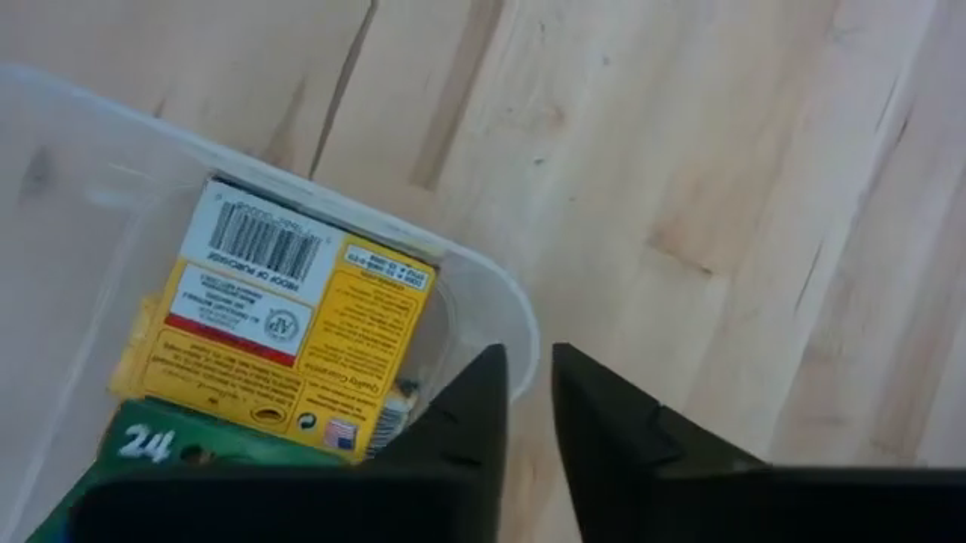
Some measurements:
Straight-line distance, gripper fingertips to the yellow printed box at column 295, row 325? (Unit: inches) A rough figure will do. roughly 3 in
